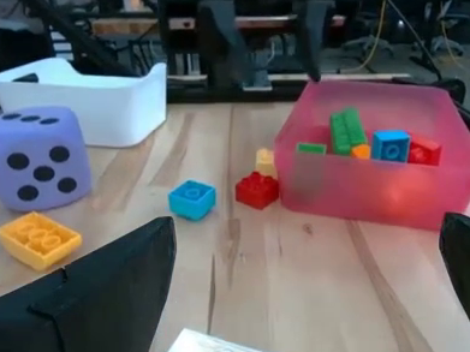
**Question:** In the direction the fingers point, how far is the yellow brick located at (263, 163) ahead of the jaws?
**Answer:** 30.9 centimetres

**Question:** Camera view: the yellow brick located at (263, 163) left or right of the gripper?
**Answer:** left

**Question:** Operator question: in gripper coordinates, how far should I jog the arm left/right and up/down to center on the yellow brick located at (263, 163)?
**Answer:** 2.9 centimetres to the left; 8.9 centimetres down

